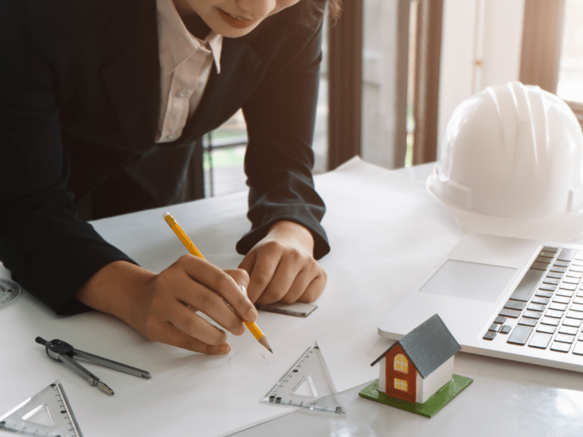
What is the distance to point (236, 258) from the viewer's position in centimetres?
89

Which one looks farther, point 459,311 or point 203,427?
point 459,311

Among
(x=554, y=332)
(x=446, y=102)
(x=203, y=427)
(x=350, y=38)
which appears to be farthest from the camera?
(x=446, y=102)

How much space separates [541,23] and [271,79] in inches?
73.0

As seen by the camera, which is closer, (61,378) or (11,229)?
(61,378)

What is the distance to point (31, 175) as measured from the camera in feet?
2.55

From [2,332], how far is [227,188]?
195 centimetres

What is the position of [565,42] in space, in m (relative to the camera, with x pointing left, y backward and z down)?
(-1.10, -2.52, -0.71)

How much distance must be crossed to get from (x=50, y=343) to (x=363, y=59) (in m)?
1.90

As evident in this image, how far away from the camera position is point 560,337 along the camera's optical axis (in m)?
0.62

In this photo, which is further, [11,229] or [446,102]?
[446,102]

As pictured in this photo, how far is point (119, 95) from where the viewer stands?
844 mm

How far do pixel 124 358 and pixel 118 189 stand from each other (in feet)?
2.07

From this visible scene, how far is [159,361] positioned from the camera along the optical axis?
64 centimetres

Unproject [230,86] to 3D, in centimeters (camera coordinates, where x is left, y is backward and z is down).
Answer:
(9, -94, -20)

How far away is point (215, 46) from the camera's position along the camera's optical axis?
871mm

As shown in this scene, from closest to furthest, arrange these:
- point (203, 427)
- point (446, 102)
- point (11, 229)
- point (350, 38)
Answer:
point (203, 427) → point (11, 229) → point (350, 38) → point (446, 102)

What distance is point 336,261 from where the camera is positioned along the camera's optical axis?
0.89 metres

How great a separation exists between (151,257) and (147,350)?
10.0 inches

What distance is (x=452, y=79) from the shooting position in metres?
2.72

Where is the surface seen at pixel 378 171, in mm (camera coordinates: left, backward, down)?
(-179, -1297, -96)

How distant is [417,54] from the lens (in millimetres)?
2565

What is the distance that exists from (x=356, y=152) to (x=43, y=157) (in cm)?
173
